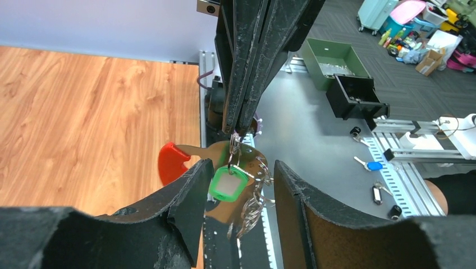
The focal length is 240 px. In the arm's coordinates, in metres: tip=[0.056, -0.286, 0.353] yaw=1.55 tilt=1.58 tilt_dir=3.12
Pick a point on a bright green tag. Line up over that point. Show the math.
Bright green tag: pixel (228, 184)
Going straight down, the gripper lands at: (237, 174)
Error right in the picture: about -0.004 m
Error up in the picture: about -0.003 m
Picture right, in the arm's axes = (cos(yaw), sin(yaw)) = (cos(1.55), sin(1.55)) = (0.021, 1.000)
Picture up, in the arm's axes = (-sin(yaw), cos(yaw)) = (-1.000, 0.021)
Move = error right * picture right + error up * picture up = -0.004 * (0.021, 1.000) + (-0.003) * (-1.000, 0.021) = (0.003, -0.004) m
Target = tip + move = (0.056, -0.286) + (0.003, -0.004) = (0.059, -0.290) m
Distance to move = sqrt(0.003^2 + (-0.004)^2) = 0.005 m
Already lined up (within 0.02 m)? 0.005 < 0.02, so yes
